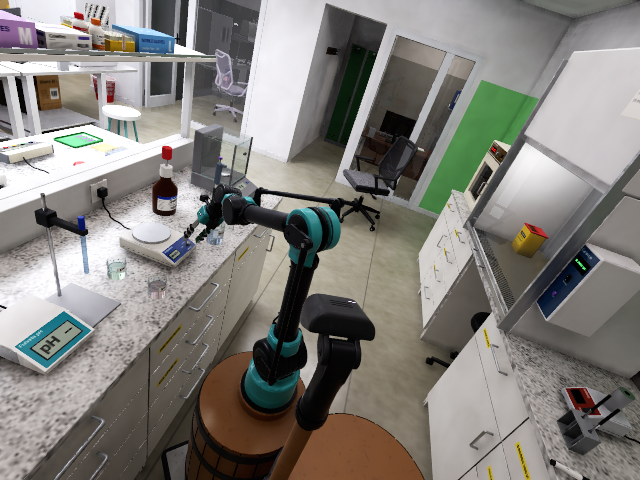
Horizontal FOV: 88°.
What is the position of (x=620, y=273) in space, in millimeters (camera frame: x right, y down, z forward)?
(1053, 117, 1153)

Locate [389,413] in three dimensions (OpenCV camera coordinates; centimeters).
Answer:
(42.8, 106.7, 202.5)

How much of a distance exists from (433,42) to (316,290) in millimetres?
3332

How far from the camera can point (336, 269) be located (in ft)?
10.259

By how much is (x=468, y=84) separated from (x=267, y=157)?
2.896 metres

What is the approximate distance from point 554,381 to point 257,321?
1.710 meters

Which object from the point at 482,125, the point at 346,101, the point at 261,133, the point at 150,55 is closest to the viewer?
the point at 150,55

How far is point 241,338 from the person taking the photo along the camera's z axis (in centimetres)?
217.0

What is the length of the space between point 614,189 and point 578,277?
1.088 feet

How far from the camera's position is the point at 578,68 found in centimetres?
172.6

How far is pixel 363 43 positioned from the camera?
619.2 centimetres

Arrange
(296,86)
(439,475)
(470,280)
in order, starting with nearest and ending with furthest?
(439,475) < (470,280) < (296,86)

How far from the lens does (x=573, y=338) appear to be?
145.8 cm

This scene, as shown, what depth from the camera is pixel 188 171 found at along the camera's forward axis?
76.43 inches

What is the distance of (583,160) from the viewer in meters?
1.402

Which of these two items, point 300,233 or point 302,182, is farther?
point 302,182

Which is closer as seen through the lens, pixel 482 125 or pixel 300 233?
pixel 300 233

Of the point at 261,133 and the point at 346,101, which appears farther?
the point at 346,101

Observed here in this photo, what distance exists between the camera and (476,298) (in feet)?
7.744

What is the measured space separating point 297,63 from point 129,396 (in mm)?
4439

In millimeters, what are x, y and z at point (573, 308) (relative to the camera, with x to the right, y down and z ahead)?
(965, 261, 1253)

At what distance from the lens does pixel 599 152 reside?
1.322 m

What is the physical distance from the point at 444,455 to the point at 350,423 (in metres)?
1.176
